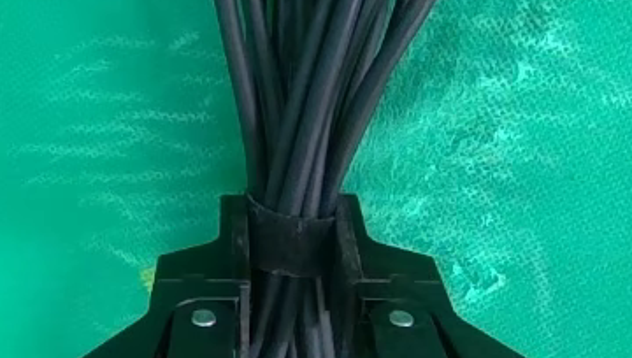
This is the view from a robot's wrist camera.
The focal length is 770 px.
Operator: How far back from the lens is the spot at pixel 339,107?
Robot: 0.151 meters
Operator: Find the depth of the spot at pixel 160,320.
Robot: 0.121 meters
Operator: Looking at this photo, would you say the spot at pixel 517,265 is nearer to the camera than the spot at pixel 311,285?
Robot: No
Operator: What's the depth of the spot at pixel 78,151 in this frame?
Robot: 0.173 meters
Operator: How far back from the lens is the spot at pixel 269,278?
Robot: 0.153 meters
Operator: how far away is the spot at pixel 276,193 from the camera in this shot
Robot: 0.151 meters
